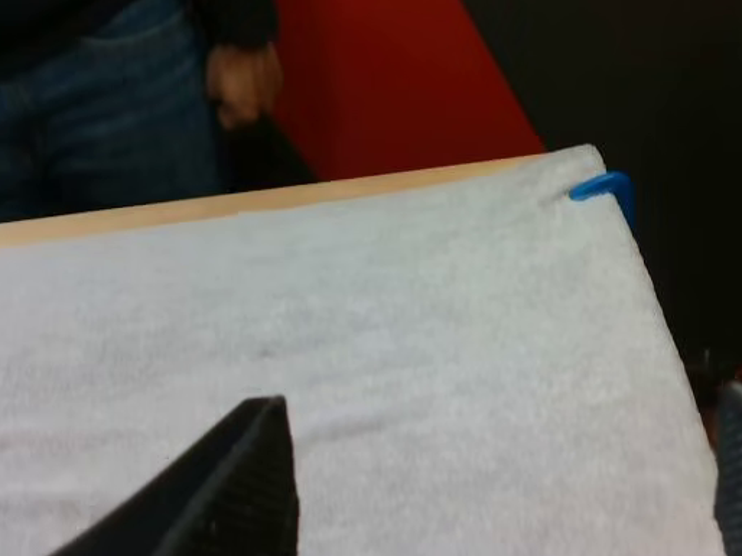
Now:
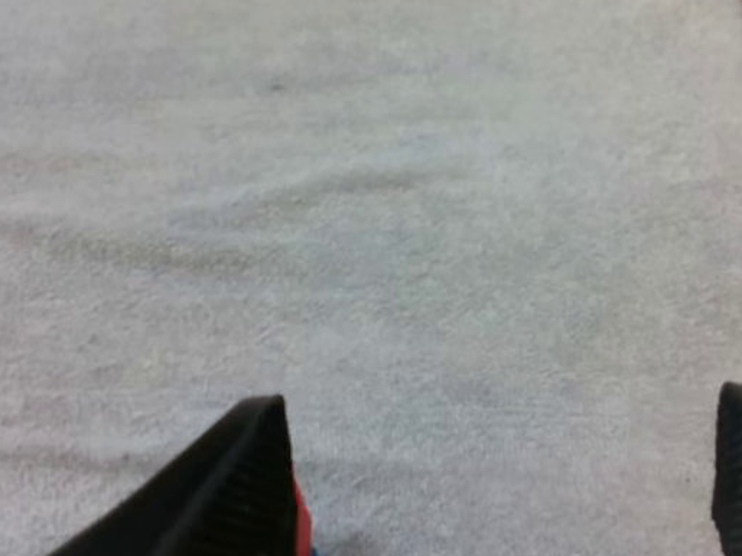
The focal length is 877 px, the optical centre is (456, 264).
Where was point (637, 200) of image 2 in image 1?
[567, 421]
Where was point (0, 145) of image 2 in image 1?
[36, 430]
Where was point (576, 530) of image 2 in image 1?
out of view
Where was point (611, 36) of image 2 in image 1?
[532, 281]
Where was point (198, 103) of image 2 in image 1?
[201, 374]
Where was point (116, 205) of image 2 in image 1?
[141, 474]
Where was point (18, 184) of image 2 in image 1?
[55, 464]
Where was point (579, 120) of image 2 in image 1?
[514, 356]
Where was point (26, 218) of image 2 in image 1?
[66, 495]
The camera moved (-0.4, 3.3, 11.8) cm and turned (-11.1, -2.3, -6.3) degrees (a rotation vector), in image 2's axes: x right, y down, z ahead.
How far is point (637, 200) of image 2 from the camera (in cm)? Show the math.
Same point in image 1: (567, 421)
Lens distortion: small
With the camera's turn undone = (567, 421) rotated by (11.1, 2.3, 6.3) degrees = (592, 263)
Parallax in y = 263 − 200 = 63 px
Pixels from centre = 263 − 264 = -1 px
Depth = (focal length × move down − pixels from centre × move ahead) ÷ parallax = (877 × 3.3 − (-1) × 11.8) ÷ 63 = (2894.1 − (-11.8)) ÷ 63 = 2905.9 ÷ 63 = 46.1 cm
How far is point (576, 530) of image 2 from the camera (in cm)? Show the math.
Same point in image 1: out of view, so can't triangulate
Estimated depth ≈ 33.9 cm
